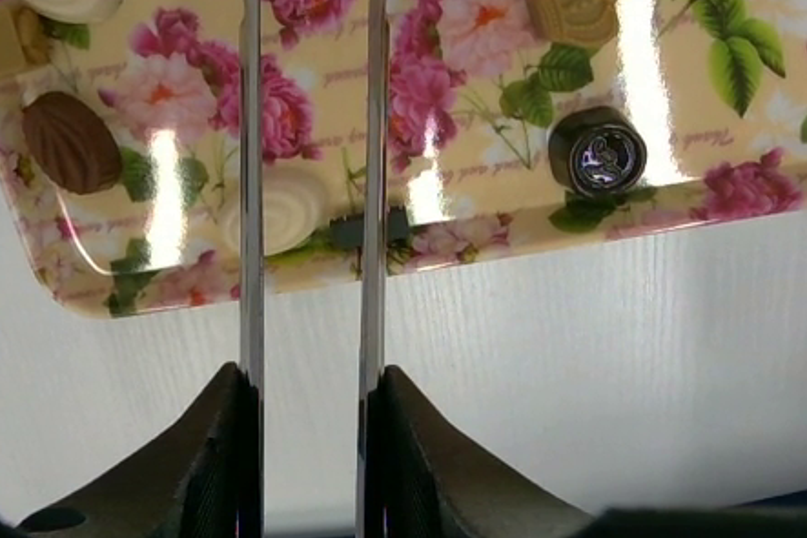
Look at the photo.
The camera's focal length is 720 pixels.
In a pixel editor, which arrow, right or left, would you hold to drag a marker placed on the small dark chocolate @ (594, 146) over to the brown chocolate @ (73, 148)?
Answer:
Left
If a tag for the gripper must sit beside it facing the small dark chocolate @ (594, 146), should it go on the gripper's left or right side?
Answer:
Right
